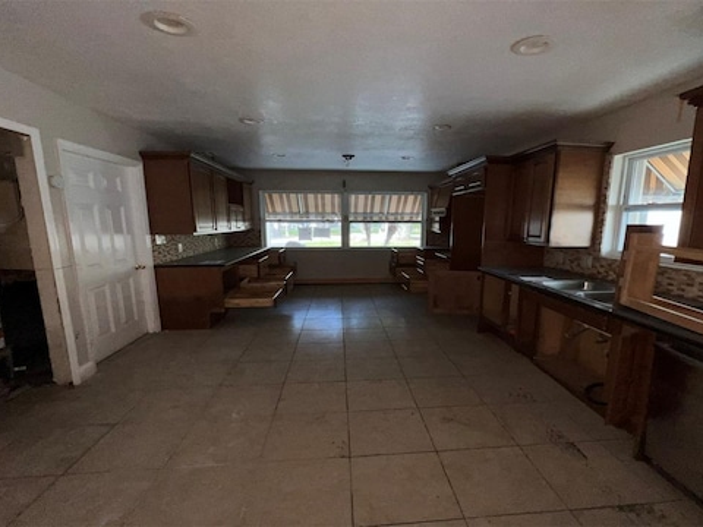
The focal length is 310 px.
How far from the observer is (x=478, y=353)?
10.6 ft

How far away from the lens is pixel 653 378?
1.61 metres

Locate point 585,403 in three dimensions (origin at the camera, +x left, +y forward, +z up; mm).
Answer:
(-1802, 2231, -1071)

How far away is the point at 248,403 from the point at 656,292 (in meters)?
3.42

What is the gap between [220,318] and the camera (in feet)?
14.9

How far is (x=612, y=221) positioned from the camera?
9.42 feet

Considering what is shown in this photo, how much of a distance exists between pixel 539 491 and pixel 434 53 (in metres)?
2.53

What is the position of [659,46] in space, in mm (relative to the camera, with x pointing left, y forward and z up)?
(-1789, 1639, 1258)

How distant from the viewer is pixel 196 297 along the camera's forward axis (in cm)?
415

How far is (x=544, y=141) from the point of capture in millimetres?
3723

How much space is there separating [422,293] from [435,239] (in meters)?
1.14

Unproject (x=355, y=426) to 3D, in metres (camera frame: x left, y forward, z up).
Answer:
(-0.04, 2.17, -1.13)

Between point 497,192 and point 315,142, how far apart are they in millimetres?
2414

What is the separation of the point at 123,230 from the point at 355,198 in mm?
4137

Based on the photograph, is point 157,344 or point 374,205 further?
point 374,205

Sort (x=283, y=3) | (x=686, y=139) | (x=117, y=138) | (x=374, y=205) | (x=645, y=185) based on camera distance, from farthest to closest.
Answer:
(x=374, y=205), (x=117, y=138), (x=645, y=185), (x=686, y=139), (x=283, y=3)

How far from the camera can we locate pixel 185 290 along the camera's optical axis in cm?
415

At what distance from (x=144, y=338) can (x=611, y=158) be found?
541 cm

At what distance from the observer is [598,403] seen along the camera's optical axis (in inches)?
85.4

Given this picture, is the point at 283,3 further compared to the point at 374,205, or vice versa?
the point at 374,205

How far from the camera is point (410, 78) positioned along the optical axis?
2.19 m

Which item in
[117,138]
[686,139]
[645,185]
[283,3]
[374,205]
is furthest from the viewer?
[374,205]

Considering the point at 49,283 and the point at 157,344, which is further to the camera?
the point at 157,344
